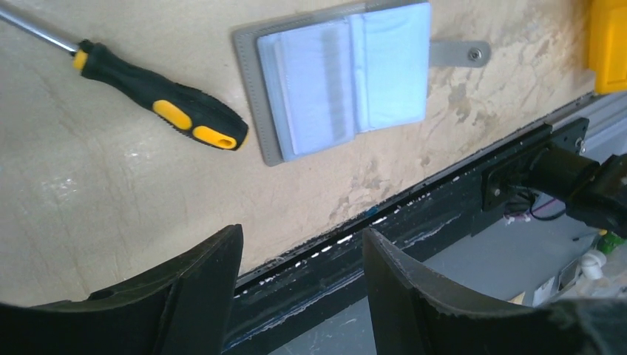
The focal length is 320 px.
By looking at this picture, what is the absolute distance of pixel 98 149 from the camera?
7.92 inches

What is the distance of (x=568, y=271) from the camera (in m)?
0.75

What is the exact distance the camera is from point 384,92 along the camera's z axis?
262mm

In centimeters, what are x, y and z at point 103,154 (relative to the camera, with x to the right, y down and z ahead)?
(-14.0, -1.7, 20.4)

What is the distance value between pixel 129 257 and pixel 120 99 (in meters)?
0.12

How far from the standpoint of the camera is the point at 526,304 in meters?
0.73

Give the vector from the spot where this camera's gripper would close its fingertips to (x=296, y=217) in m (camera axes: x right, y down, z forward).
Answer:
(-0.013, 0.011, 0.156)

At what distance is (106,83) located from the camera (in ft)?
0.61

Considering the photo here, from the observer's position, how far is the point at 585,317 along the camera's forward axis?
3.2 centimetres

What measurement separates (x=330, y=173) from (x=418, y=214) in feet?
0.48

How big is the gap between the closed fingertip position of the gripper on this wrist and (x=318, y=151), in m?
0.12

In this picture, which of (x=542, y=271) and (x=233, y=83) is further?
(x=542, y=271)

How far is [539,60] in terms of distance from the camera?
0.36 m

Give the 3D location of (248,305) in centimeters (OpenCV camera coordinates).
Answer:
(-7.2, 12.8, 32.5)

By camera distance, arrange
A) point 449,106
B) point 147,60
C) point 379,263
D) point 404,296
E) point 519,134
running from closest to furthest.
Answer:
point 404,296, point 379,263, point 147,60, point 449,106, point 519,134

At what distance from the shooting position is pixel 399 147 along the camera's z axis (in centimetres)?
32.3

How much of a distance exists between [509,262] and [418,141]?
38.5 cm

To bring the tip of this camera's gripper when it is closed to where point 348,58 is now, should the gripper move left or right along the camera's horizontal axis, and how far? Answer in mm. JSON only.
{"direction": "right", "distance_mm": 30}

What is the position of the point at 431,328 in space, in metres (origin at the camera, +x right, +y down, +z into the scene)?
(0.022, 0.028, 0.060)

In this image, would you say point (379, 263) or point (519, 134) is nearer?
point (379, 263)

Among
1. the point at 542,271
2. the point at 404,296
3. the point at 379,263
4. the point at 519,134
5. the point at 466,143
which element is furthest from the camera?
the point at 542,271

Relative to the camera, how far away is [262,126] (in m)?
0.24

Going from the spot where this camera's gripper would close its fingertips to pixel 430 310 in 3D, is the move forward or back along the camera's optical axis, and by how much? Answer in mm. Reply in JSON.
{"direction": "back", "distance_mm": 87}

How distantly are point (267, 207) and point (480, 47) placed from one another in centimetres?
22.5

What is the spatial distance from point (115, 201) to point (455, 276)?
0.47 m

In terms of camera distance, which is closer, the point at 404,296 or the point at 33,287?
the point at 404,296

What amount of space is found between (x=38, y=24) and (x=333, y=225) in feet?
0.87
